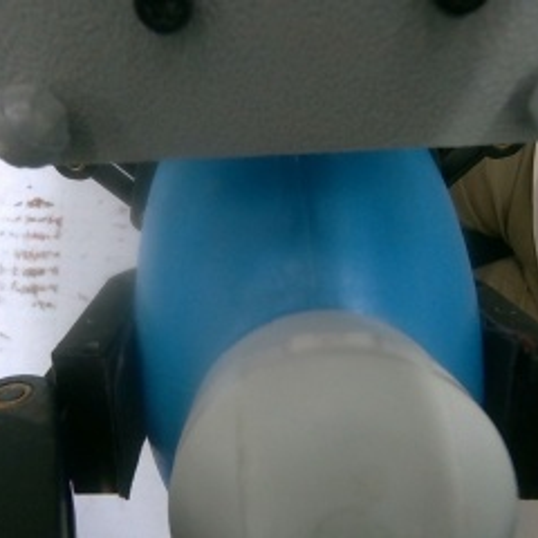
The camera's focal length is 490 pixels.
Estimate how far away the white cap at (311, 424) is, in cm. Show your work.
Actual size ≈ 3.5 cm
Edge pixels: (187, 424), (492, 424)
Apparent size = 492 - 187 = 305 px
Distance from the camera = focal length · actual size / apparent size = 490 · 3.5 / 305 = 5.6 cm
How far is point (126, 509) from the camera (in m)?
0.334
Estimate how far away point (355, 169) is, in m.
0.074
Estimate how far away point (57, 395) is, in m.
0.072
